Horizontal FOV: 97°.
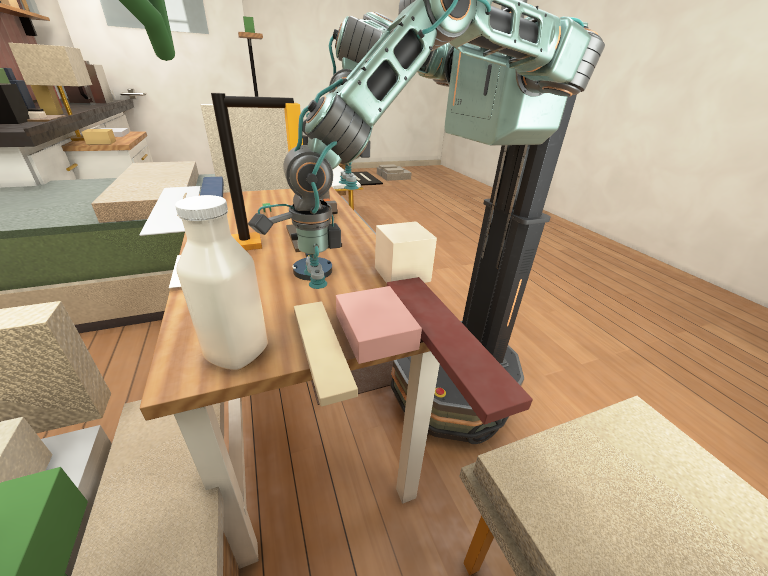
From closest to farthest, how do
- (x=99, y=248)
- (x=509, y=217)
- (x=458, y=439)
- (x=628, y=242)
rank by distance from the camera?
(x=509, y=217) → (x=458, y=439) → (x=99, y=248) → (x=628, y=242)

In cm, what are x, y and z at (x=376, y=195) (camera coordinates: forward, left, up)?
(438.6, 9.7, 119.1)

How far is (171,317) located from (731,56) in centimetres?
378.6

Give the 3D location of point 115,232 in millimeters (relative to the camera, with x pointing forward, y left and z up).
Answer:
(1762, 1388, 287)

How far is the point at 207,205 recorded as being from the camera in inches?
21.23

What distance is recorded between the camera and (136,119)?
4265 mm

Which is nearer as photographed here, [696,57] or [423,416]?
[423,416]

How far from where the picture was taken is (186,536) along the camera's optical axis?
0.721m

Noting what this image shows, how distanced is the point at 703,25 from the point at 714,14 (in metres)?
0.074

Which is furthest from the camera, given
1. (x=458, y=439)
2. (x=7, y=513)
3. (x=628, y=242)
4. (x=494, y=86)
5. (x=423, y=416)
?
(x=628, y=242)

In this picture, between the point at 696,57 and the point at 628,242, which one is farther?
the point at 628,242

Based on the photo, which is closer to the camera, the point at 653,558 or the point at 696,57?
the point at 653,558

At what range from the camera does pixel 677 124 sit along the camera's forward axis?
277.5 cm

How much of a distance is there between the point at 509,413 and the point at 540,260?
2.653 metres

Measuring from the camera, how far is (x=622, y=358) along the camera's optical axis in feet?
6.294

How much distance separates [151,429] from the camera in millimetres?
931

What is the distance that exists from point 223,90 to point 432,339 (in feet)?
16.632

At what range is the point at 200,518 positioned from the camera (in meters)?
0.751

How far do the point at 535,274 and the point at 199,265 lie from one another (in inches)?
104.28

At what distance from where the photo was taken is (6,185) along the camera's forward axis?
213.8 cm

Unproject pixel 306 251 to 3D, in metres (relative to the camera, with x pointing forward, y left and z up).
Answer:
(0.574, 0.131, 0.062)

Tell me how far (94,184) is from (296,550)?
254.3cm

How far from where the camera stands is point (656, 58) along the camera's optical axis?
2.839 m
